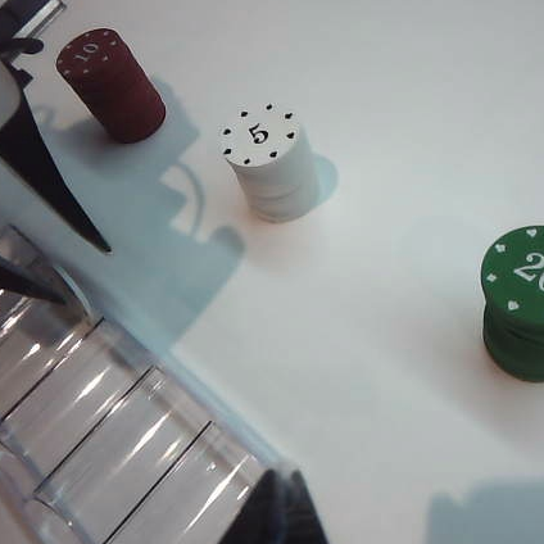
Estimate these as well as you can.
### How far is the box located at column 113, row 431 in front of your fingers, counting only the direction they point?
Around 114 millimeters.

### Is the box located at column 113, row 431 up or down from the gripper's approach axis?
Down.

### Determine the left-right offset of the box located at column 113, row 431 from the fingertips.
Left by 93 millimeters.

